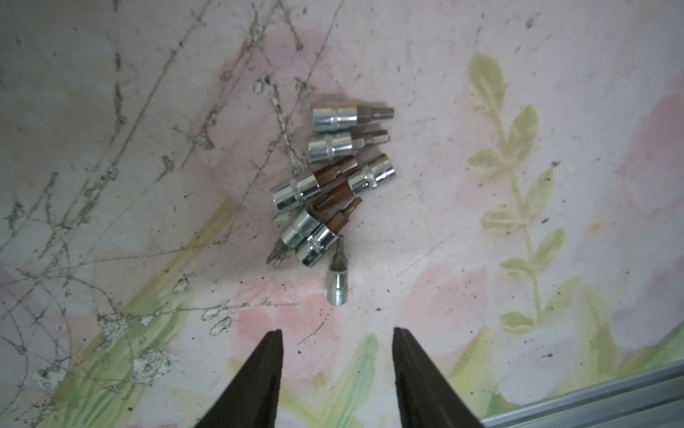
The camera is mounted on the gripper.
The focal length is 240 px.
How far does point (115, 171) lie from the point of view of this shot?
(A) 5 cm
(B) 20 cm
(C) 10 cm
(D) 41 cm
C
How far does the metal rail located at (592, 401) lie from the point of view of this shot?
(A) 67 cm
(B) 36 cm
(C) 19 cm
C
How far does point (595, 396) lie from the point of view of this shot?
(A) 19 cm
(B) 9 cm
A
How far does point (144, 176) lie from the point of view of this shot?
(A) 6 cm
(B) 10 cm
B
